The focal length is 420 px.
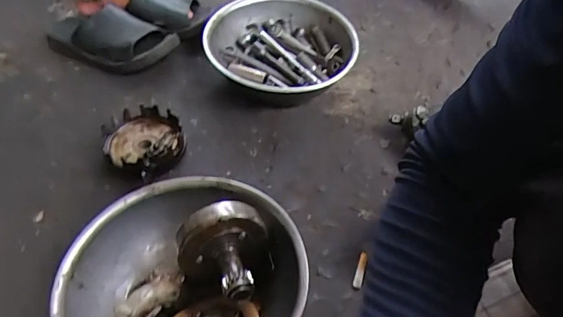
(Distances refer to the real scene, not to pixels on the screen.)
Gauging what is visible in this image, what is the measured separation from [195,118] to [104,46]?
0.746 feet

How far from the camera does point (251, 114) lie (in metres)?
0.74

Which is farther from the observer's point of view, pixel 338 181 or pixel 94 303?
pixel 338 181

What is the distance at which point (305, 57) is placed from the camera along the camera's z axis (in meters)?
0.75

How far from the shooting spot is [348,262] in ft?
1.83

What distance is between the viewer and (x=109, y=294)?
510 mm

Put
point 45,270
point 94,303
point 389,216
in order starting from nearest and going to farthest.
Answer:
point 389,216
point 94,303
point 45,270

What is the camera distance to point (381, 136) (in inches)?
28.30

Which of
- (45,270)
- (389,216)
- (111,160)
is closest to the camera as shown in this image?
(389,216)

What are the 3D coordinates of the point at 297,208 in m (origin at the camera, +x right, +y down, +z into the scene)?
(0.024, 0.073, 0.618)

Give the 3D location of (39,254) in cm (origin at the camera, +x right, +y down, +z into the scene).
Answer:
(-31.7, 12.6, 57.6)

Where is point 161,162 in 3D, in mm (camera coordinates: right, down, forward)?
(-172, 6, 625)

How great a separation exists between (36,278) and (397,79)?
668 millimetres

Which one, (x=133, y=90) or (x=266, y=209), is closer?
(x=266, y=209)

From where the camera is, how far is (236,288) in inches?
17.50

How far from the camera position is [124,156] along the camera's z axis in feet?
2.13

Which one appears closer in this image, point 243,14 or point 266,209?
point 266,209

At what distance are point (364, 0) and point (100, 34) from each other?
563mm

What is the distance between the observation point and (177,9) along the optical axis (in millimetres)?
845

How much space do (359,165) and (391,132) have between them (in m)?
0.11

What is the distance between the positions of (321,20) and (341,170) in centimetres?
31.3

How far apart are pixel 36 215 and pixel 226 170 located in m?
0.27

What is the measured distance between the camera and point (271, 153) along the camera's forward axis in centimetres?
67.5
